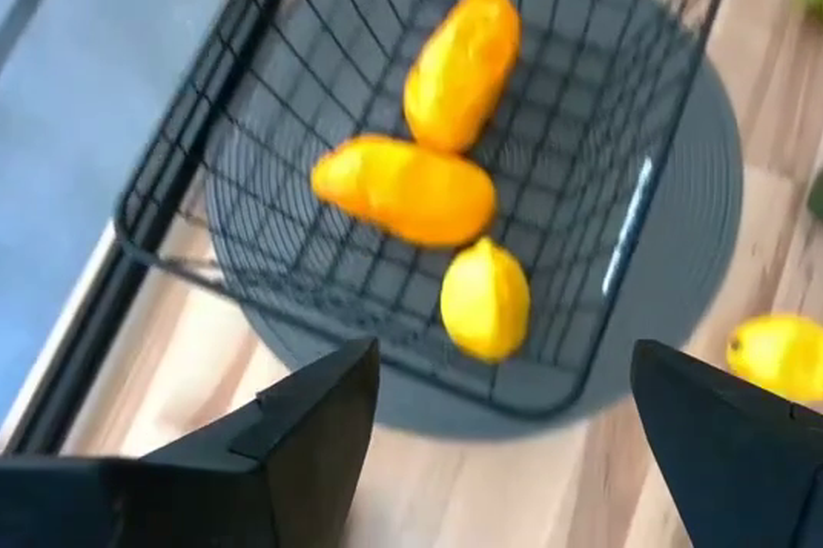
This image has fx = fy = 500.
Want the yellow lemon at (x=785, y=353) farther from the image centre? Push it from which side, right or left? left
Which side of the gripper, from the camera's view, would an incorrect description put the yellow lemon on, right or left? left
